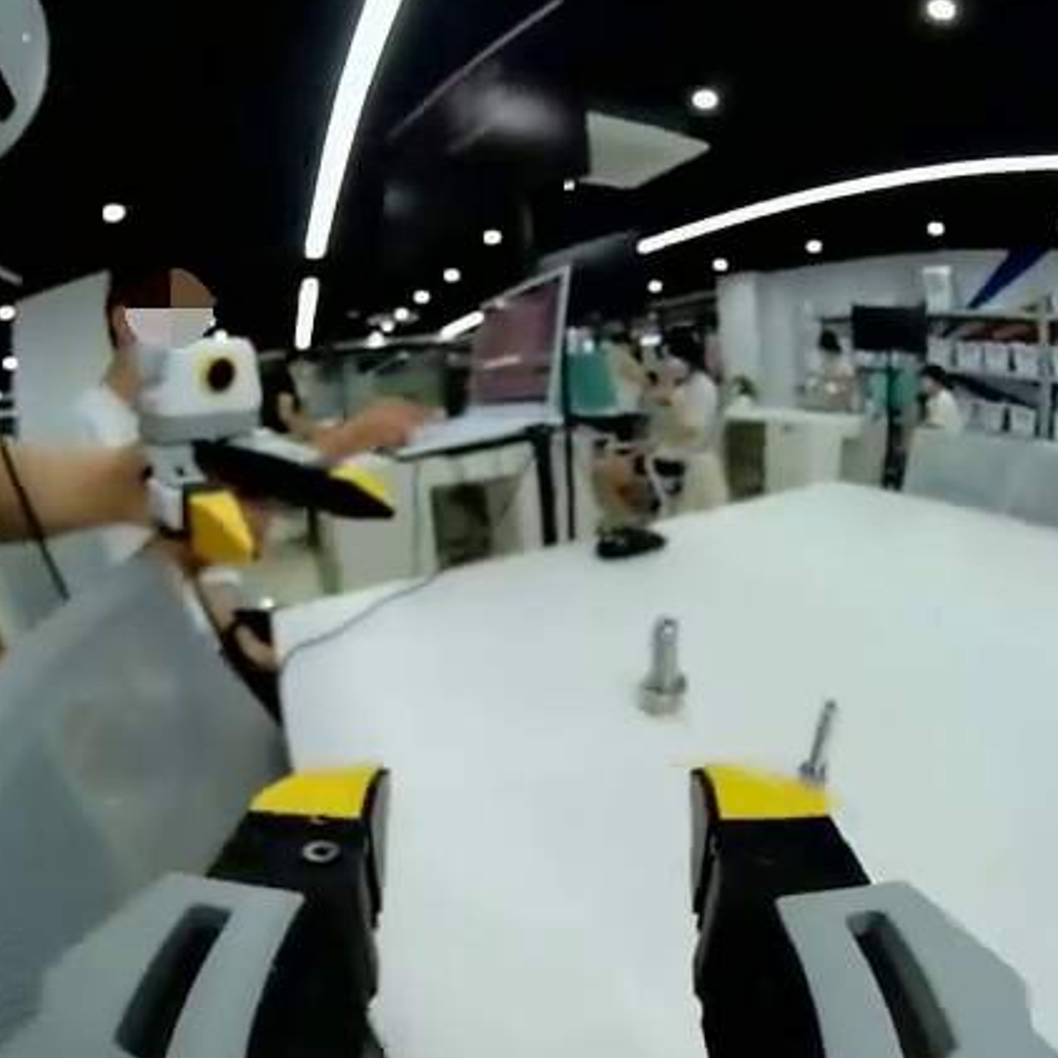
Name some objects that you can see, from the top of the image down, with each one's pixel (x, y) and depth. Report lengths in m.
- computer monitor: [517, 342]; 0.925 m
- white desk: [798, 447]; 2.779 m
- black computer mouse: [623, 542]; 0.698 m
- silver metal bolt: [663, 690]; 0.358 m
- silver metal bolt: [813, 770]; 0.256 m

